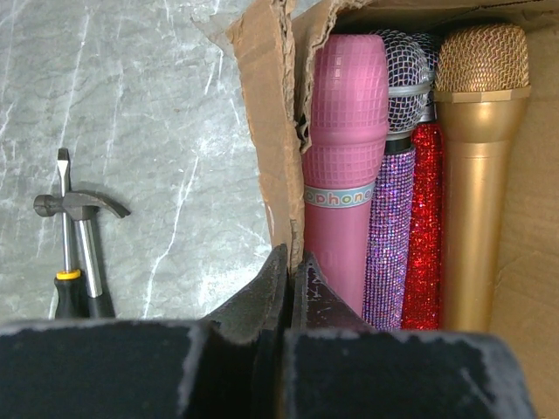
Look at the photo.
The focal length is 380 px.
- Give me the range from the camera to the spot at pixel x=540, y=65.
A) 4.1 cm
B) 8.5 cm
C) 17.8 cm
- C)
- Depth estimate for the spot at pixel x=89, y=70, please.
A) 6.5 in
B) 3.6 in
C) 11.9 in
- C)
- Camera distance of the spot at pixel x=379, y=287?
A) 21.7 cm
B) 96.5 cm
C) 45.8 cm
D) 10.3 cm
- A)
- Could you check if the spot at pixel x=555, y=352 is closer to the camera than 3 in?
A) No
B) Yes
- A)
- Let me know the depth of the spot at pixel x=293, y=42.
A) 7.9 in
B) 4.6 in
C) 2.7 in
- B)
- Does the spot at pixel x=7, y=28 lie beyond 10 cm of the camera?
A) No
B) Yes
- B)
